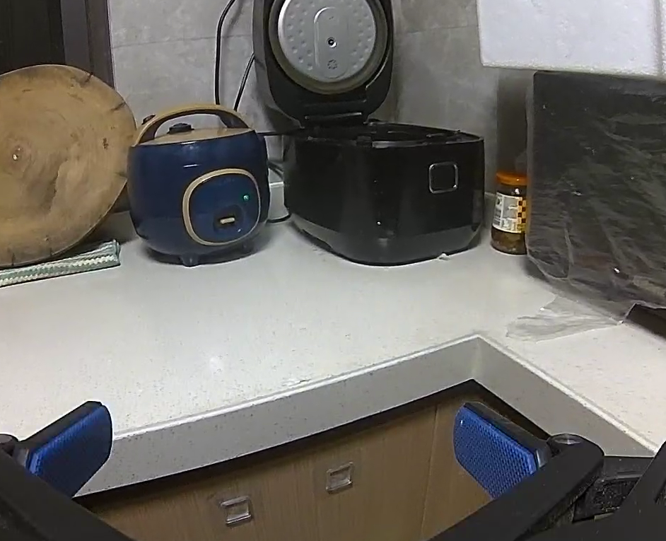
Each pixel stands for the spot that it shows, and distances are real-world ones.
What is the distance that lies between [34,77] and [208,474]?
674 mm

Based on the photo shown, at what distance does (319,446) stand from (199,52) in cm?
69.3

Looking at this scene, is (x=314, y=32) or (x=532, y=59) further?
(x=314, y=32)

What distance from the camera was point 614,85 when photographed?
44.8 cm

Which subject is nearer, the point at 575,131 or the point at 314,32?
the point at 575,131

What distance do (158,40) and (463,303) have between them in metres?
0.658

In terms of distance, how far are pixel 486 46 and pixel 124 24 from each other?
0.589 m

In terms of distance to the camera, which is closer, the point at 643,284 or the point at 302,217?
the point at 643,284

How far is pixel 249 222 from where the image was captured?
728 mm

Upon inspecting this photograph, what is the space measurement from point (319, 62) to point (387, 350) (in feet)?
1.854

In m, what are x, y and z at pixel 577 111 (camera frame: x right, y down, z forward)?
(0.270, -0.173, 0.510)

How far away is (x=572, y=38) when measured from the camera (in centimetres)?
46.5

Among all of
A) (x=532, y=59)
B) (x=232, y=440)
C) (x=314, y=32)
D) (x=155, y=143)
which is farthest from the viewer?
(x=314, y=32)

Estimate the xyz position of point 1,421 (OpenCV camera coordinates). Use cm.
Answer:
(-29.7, 13.7, 38.9)

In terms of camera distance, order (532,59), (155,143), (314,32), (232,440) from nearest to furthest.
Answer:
(232,440) → (532,59) → (155,143) → (314,32)

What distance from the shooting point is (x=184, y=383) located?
1.495 ft

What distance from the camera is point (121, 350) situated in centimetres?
51.2

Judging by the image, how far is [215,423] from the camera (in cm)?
42.2

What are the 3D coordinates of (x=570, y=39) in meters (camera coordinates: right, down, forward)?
(0.251, -0.239, 0.468)

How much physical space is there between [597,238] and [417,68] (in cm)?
56.3

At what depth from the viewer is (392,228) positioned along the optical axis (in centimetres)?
68.4

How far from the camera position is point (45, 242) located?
2.412 feet

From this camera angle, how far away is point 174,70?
834 mm
